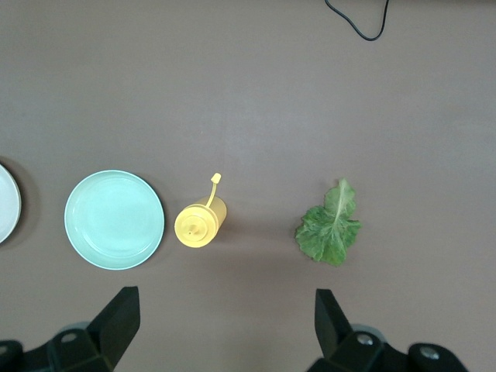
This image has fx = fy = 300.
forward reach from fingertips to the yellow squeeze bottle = 271 millimetres
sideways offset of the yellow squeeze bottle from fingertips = 61 millimetres to the left
